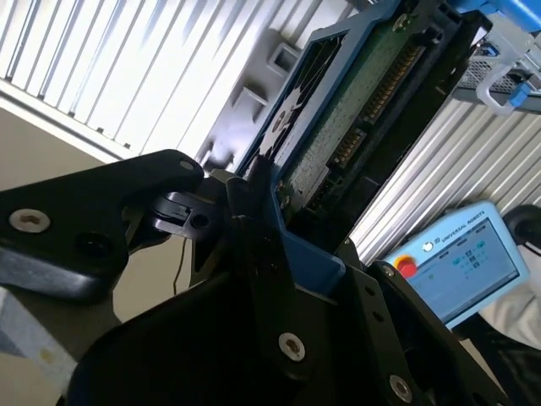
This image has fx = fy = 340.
[request] The spot at column 120, row 59 and the spot at column 344, row 104: which of them is farther from the lens? Return JSON.
[reply] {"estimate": "spot at column 120, row 59"}
[request] Find the distance between the spot at column 487, row 280 and the spot at column 86, row 63. Give it in inches. Return JSON.
[reply] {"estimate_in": 28.7}
[request] How much distance separates the camera from the spot at column 245, row 41, in inches? Return JSON.
[reply] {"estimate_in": 17.1}
[request] What is the distance between the camera and the spot at column 487, row 280, in inches? Return JSON.
[reply] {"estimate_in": 23.5}
